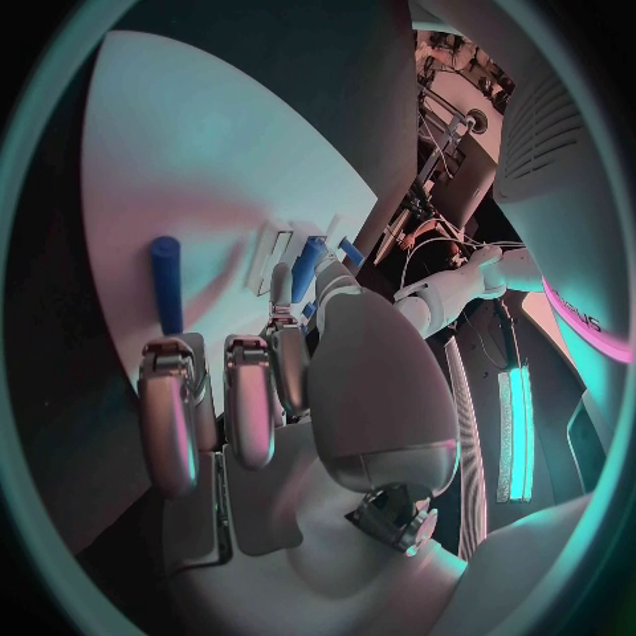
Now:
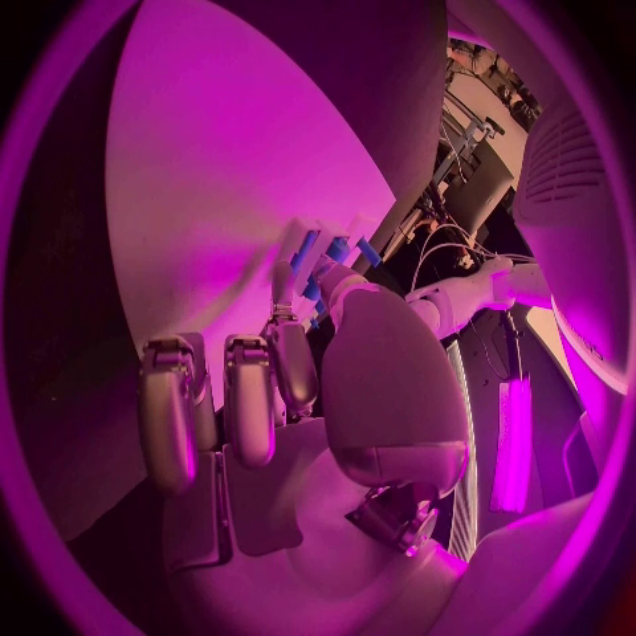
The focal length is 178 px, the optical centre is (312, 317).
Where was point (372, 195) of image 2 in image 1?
[352, 196]
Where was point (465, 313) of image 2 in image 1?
[456, 306]
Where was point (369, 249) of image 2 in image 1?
[352, 249]
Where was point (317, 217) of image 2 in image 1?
[289, 219]
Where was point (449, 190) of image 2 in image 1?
[436, 187]
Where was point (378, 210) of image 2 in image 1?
[359, 210]
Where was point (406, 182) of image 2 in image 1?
[387, 180]
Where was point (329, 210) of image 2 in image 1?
[303, 212]
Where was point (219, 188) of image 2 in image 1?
[186, 199]
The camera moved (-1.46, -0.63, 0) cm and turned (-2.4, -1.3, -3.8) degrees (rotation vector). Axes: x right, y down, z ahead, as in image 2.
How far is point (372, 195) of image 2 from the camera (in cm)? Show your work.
Match in image 1: (352, 196)
Lens distortion: too large to triangulate
Depth ≈ 20.3 cm
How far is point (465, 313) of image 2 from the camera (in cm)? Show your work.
Match in image 1: (456, 306)
Lens distortion: too large to triangulate
Depth ≈ 33.6 cm
